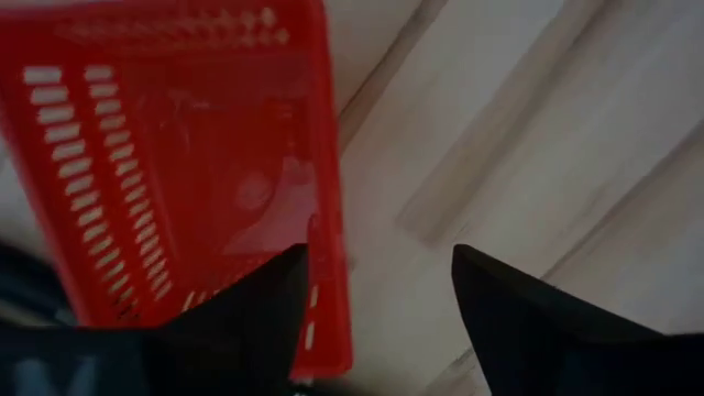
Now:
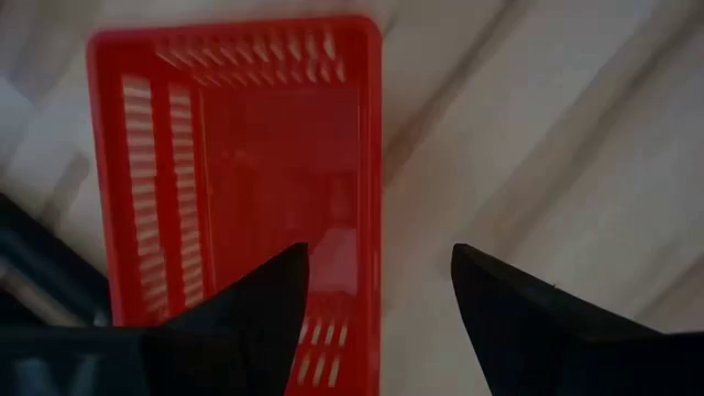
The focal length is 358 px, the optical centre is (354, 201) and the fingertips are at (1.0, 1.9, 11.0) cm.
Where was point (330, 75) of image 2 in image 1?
[269, 40]
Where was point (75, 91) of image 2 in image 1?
out of view
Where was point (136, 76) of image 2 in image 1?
[43, 66]
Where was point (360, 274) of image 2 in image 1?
[326, 237]
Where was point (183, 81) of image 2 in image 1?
[99, 59]
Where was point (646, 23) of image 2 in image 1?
out of view
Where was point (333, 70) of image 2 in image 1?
[272, 36]
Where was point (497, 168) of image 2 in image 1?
[457, 121]
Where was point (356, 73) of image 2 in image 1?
[300, 39]
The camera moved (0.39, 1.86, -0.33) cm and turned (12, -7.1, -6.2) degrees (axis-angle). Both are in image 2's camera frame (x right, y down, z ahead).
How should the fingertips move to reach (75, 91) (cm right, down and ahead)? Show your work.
In image 1: out of view, so can't triangulate
Estimated depth: about 19.5 cm
Right of the camera: about -15.5 cm
Down from the camera: about -6.1 cm
From the fingertips = (right, down, depth) - fingertips = (-15.5, -6.1, 19.5) - (1.0, 1.9, 11.0) = (-16.5, -8.0, 8.5) cm
Between the fingers? no
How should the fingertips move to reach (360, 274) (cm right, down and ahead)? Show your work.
In image 1: (326, 237)
Lens distortion: small
Corrected for the turn = (326, 237) rotated by (-12, 7.1, 6.2) degrees = (362, 314)
Parallax in y = 314 - 274 = 40 px
Pixels from centre = 314 - 201 = 113 px
Depth = (focal length * move down - pixels from centre * move ahead) / parallax = (358 * 1.86 - 113 * (-0.33)) / 40 = (665.88 - (-37.29)) / 40 = 703.17 / 40 = 17.6 cm
Right of the camera = (x - centre x) * depth / focal length = (360 - 354) * 17.6 / 358 = 0.3 cm
Down from the camera = (y - centre y) * depth / focal length = (274 - 201) * 17.6 / 358 = 3.6 cm
From the fingertips = (right, down, depth) - fingertips = (0.3, 3.6, 17.6) - (1.0, 1.9, 11.0) = (-0.7, 1.7, 6.6) cm
Between the fingers? no
